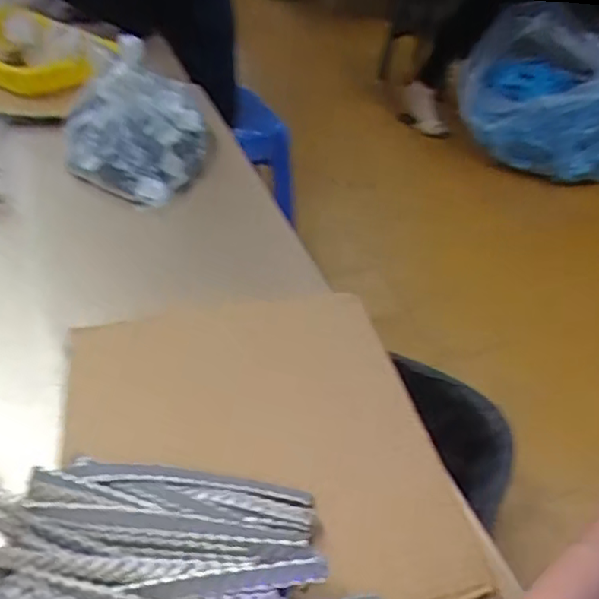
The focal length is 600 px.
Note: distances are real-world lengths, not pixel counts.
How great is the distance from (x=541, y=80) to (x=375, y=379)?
2.32m

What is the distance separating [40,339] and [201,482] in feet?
0.73

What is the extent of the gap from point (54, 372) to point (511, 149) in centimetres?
227.7

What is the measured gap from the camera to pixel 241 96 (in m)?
1.60

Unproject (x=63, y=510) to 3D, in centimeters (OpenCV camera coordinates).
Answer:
(-14.6, 13.0, 37.1)

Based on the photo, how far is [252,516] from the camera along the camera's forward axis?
0.39 metres

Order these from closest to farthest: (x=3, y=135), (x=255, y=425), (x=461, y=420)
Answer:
(x=255, y=425)
(x=3, y=135)
(x=461, y=420)

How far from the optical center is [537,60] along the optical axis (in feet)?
8.33

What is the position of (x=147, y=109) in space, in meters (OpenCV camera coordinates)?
(-0.176, -0.221, 0.694)

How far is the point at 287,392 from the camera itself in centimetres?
48.8

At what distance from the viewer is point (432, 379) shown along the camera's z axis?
988mm

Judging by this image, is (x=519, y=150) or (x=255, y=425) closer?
(x=255, y=425)

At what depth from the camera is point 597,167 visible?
2.17 m

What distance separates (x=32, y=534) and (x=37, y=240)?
348 millimetres

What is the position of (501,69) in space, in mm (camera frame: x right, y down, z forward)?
(862, -982, 2560)

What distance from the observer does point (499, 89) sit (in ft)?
8.21

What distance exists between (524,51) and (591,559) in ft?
8.78

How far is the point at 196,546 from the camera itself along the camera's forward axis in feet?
1.18

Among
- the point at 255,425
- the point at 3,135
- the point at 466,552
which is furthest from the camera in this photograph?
the point at 3,135

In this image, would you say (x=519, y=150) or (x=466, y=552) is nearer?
(x=466, y=552)

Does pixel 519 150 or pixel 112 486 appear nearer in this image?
pixel 112 486

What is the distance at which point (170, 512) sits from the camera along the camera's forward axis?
37.9 cm

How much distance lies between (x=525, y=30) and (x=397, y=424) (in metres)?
2.41
